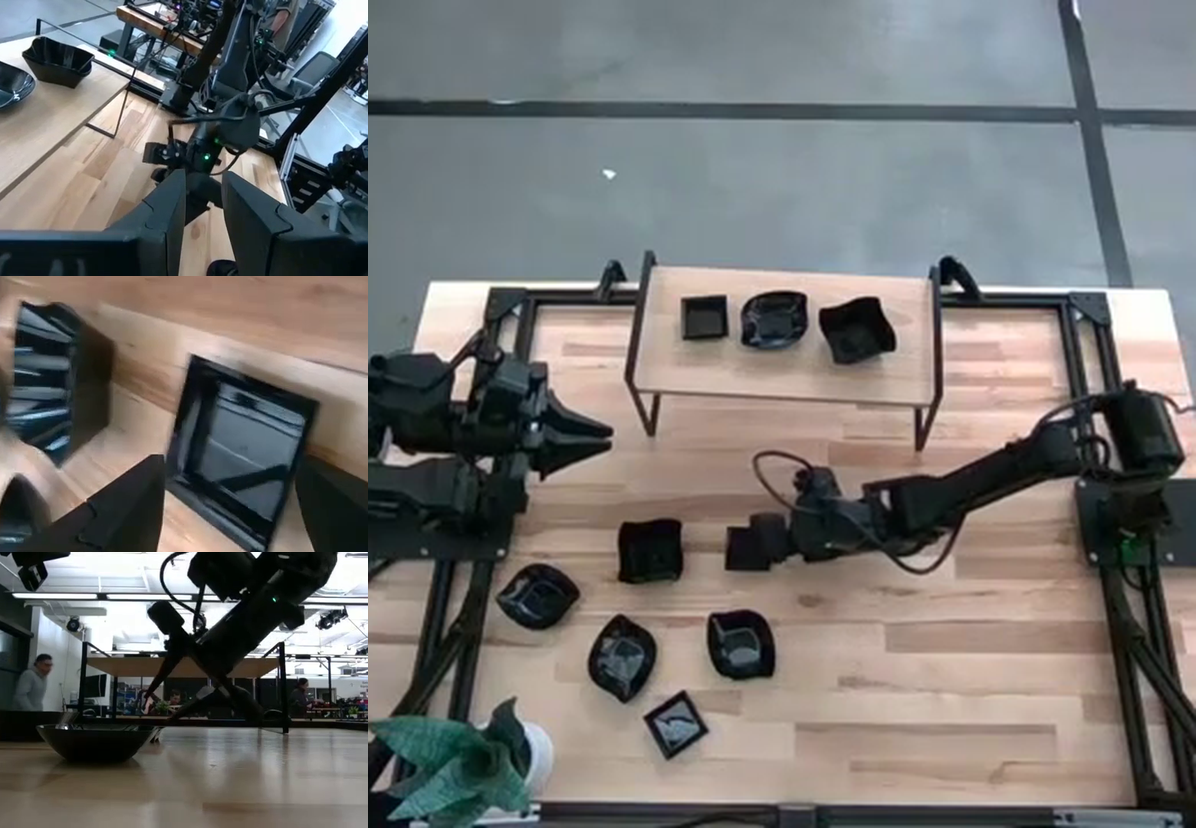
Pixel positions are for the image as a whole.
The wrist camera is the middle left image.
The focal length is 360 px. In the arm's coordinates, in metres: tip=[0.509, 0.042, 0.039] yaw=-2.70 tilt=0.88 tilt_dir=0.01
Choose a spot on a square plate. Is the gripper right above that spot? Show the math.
Square plate: pixel (241, 452)
Going straight down, the gripper lands at: (308, 452)
Error right in the picture ≈ -0.023 m
Error up in the picture ≈ -0.002 m
Picture right, in the arm's axes = (cos(yaw), sin(yaw)) = (cos(-2.70), sin(-2.70)) = (-0.904, -0.427)
Picture up, in the arm's axes = (-sin(yaw), cos(yaw)) = (0.427, -0.904)
Move = error right · picture right + error up · picture up = -0.023 · (-0.904, -0.427) + (-0.002) · (0.427, -0.904) = (0.020, 0.012) m
New position = tip + move = (0.509, 0.042) + (0.020, 0.012) = (0.529, 0.054) m
Length of the move = √(0.020² + 0.012²) = 0.023 m
Lined up (within 0.02 m)? 0.023 ≥ 0.02, so no
